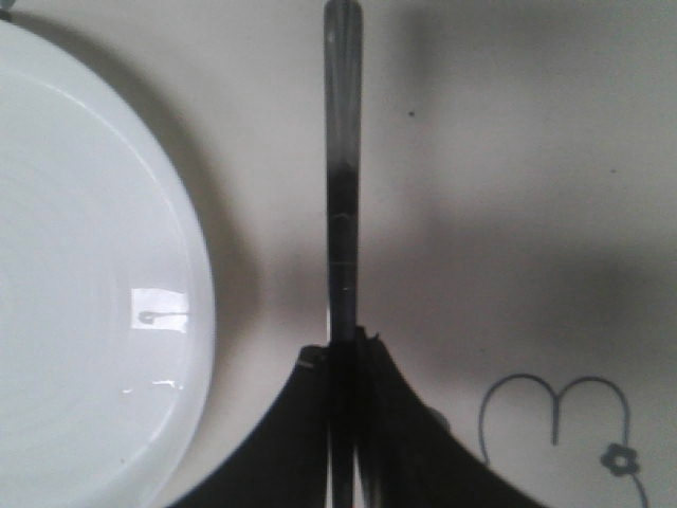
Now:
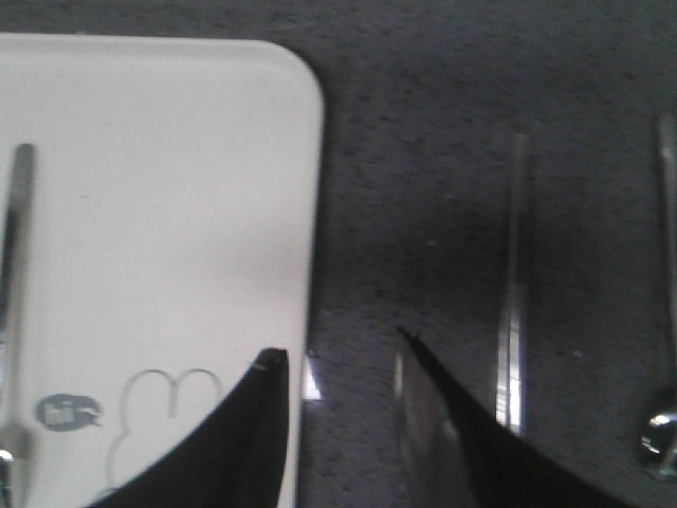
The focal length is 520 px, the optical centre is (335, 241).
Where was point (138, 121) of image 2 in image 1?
out of view
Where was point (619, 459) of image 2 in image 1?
out of view
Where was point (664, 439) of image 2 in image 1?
out of view
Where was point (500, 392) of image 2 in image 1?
out of view
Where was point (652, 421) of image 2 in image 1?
out of view
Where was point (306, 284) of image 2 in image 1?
out of view
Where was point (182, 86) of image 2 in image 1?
out of view
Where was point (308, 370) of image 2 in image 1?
out of view
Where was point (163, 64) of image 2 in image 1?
out of view
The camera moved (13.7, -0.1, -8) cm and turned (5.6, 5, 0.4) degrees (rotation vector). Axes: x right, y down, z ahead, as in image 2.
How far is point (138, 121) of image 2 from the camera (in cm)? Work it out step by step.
Same point in image 1: out of view, so can't triangulate
Depth by eye ≈ 25.6 cm
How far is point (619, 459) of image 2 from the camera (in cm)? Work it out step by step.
Same point in image 1: out of view, so can't triangulate
Depth by eye ≈ 25.7 cm
